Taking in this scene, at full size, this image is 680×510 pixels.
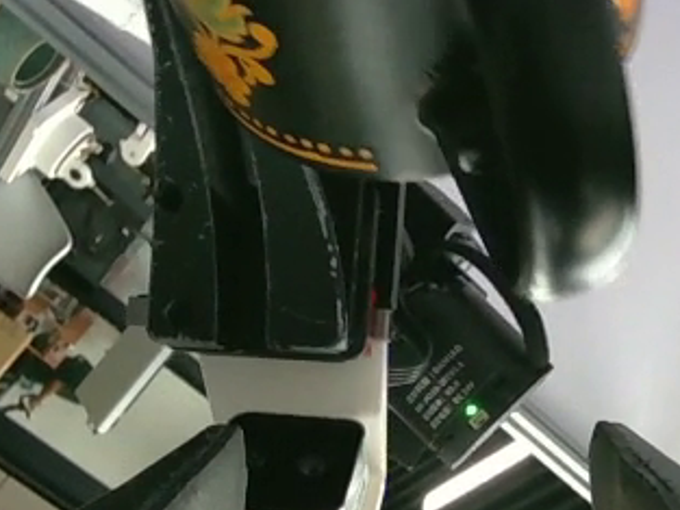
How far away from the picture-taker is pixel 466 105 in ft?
0.50

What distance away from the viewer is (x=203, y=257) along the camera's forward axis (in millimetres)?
236

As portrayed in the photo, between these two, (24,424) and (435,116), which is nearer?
(435,116)

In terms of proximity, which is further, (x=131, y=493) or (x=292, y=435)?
(x=292, y=435)

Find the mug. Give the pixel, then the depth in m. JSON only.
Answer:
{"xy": [311, 1], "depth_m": 0.140}

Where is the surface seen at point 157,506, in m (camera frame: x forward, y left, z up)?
(0.102, 0.022, -0.030)

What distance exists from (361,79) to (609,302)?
695 millimetres

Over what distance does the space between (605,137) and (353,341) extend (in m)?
0.14

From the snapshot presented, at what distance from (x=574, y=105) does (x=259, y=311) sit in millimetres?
154

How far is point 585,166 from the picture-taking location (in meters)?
0.11

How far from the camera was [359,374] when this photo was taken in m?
0.25

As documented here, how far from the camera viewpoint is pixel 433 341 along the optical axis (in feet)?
1.01

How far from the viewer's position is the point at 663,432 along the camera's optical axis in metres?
0.86

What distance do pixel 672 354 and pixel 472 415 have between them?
0.57m

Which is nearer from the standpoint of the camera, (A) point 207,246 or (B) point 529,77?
(B) point 529,77

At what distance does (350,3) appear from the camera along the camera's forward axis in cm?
13.8

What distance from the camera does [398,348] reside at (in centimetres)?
31.1

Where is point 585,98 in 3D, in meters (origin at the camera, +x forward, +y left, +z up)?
(0.104, -0.030, 0.019)
